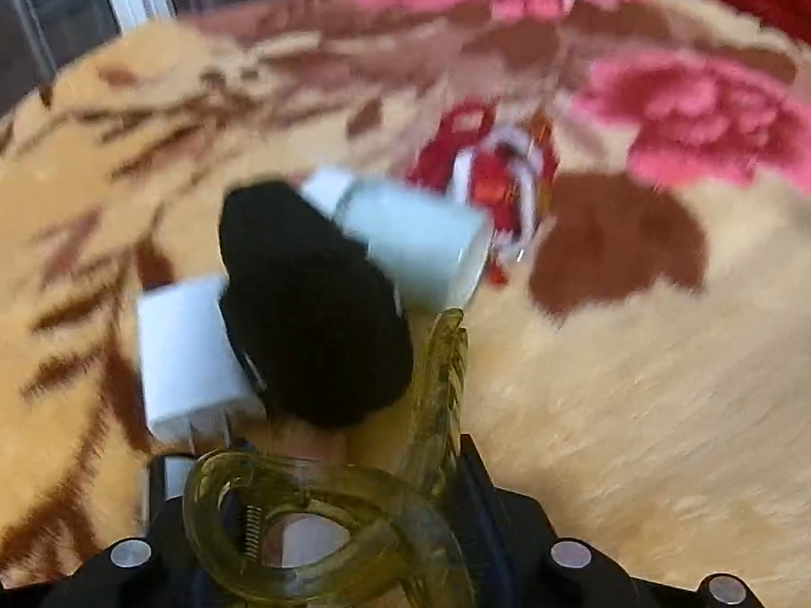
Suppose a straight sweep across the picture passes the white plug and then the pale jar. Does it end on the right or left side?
right
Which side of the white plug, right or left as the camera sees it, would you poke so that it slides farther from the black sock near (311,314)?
right
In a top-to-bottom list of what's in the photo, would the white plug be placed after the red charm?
yes
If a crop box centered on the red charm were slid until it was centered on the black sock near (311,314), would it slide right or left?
left
